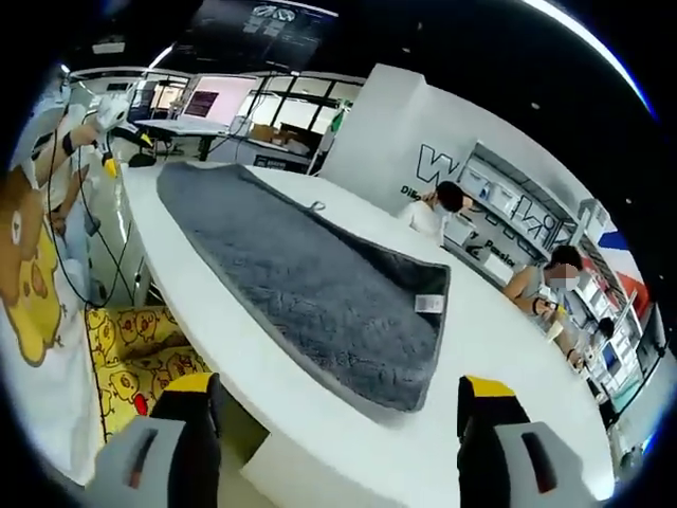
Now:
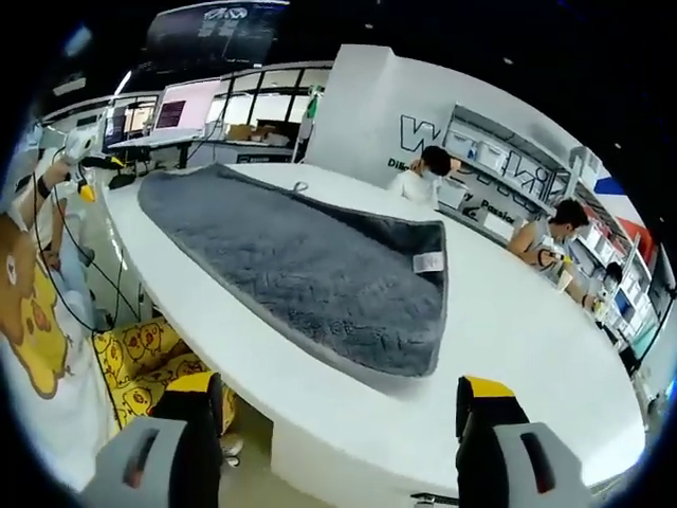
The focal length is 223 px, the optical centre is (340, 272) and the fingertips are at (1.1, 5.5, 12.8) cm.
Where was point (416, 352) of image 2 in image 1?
[408, 389]
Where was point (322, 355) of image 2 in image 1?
[326, 382]
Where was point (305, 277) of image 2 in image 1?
[316, 305]
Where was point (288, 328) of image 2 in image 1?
[298, 353]
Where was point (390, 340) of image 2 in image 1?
[387, 375]
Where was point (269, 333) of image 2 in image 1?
[279, 354]
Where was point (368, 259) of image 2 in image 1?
[375, 294]
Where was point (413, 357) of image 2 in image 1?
[404, 393]
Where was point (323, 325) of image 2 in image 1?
[330, 355]
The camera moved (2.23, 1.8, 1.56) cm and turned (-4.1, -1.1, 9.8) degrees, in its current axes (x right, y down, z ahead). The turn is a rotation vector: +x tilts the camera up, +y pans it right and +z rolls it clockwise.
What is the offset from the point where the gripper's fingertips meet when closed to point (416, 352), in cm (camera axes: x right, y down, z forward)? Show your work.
Same point in image 1: (408, 389)
Lens distortion: too large to triangulate
Estimated depth: about 19.8 cm
Right of the camera: about 7.4 cm
Down from the camera: about 7.7 cm
From the fingertips = (right, down, depth) - fingertips = (7.4, 7.7, 19.8) - (1.1, 5.5, 12.8) = (6.3, 2.2, 7.0) cm
If I closed now, would that point be between the fingertips? no
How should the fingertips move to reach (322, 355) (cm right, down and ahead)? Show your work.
Same point in image 1: (326, 382)
Lens distortion: small
Without the rotation = (326, 382) rotated by (4.1, 1.1, -9.8) degrees = (348, 363)
Shift in x = 348 - 322 = 26 px
Pixels from centre = 348 - 340 = 8 px
Depth = (focal length * move right - pixels from centre * move ahead) / shift = (223 * 2.23 - 8 * 1.56) / 26 = (497.29 - 12.48) / 26 = 484.81 / 26 = 18.6 cm
Right of the camera: about -1.6 cm
Down from the camera: about 7.3 cm
From the fingertips = (right, down, depth) - fingertips = (-1.6, 7.3, 18.6) - (1.1, 5.5, 12.8) = (-2.7, 1.8, 5.8) cm
If I closed now, would that point be between the fingertips? no
